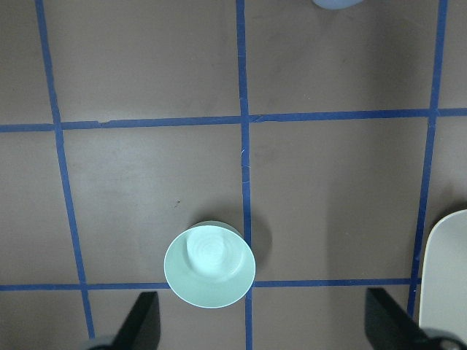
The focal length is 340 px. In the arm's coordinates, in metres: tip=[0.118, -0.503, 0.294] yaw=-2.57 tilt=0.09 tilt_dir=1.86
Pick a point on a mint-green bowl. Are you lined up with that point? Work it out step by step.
Mint-green bowl: pixel (209, 266)
Spot straight below the gripper: (251, 177)
Error right in the image ≈ -0.061 m
Error up in the image ≈ -0.128 m
Image right, in the arm's axes = (cos(yaw), sin(yaw)) = (cos(-2.57), sin(-2.57)) = (-0.841, -0.541)
Image up, in the arm's axes = (-sin(yaw), cos(yaw)) = (0.541, -0.841)
Move = error right * image right + error up * image up = -0.061 * (-0.841, -0.541) + (-0.128) * (0.541, -0.841) = (-0.018, 0.141) m
New position = tip + move = (0.118, -0.503) + (-0.018, 0.141) = (0.100, -0.362) m
Distance to move = sqrt((-0.018)^2 + 0.141^2) = 0.142 m
Lined up (within 0.02 m)? 0.142 >= 0.02, so no
